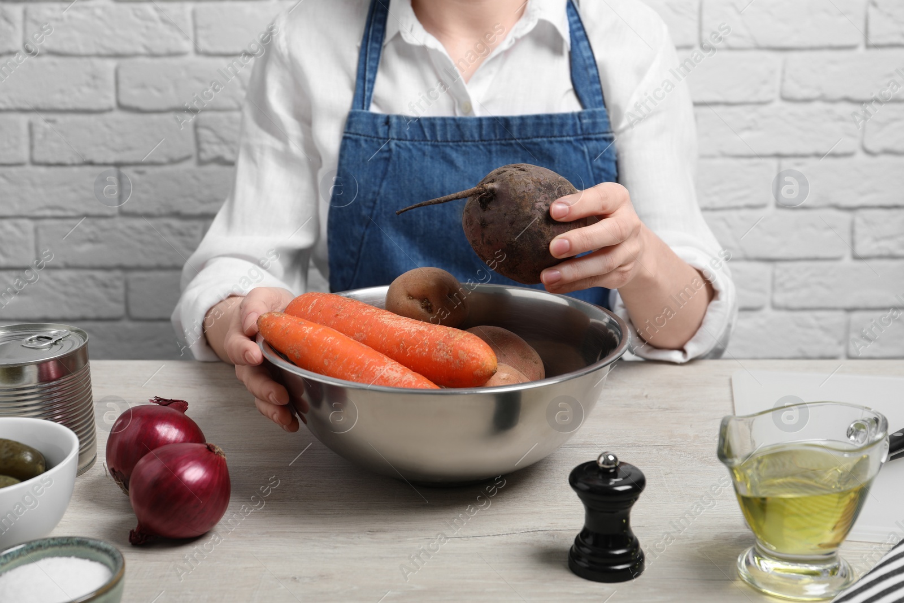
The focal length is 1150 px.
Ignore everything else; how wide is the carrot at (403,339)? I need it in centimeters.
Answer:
Around 3.4cm across.
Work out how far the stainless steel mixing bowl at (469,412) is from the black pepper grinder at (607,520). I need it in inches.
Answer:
roughly 4.7in
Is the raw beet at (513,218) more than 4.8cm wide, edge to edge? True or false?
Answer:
True.
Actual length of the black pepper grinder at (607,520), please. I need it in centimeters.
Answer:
I make the black pepper grinder at (607,520) about 8.7cm.
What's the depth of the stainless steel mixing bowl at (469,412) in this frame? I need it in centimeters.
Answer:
The camera is 80.5cm from the stainless steel mixing bowl at (469,412).
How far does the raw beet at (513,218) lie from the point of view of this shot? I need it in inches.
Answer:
It's roughly 35.1in from the lens.
